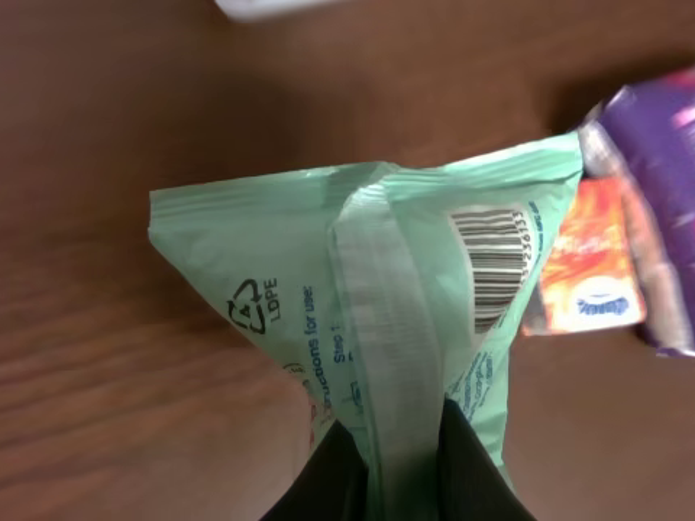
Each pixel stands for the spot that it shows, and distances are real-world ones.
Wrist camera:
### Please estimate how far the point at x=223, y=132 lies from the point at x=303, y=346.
about 175 mm

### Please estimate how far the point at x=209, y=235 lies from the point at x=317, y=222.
about 20 mm

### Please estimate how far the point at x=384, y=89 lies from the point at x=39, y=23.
about 163 mm

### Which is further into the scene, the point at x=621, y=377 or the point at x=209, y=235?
the point at x=621, y=377

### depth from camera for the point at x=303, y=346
about 83 mm

